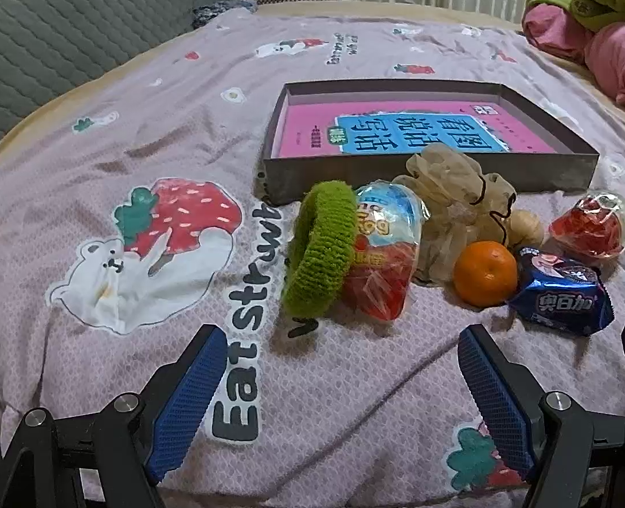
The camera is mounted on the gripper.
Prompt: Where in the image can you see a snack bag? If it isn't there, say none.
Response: (386, 253)

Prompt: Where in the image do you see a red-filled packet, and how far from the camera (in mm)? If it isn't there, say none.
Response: (593, 226), 180 mm

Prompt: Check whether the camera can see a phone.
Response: no

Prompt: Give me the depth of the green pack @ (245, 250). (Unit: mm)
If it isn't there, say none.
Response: none

